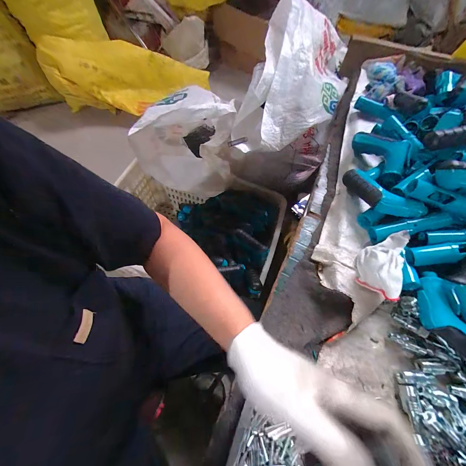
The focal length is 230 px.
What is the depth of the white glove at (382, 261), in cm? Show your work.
Edges: (395, 232), (395, 301)
Physical size ≈ 10.9 cm
Size in the image = 301 − 232 = 69 px
Depth = focal length × physical size ÷ size in the image = 230 × 10.9 ÷ 69 = 36.3 cm
